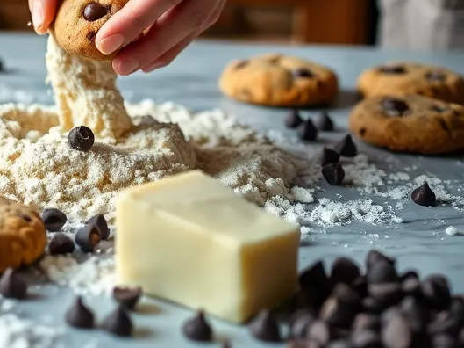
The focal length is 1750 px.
Input: I need the length of the butter slice at 204,246. No need to be exact. Spell it out.
Output: four inches
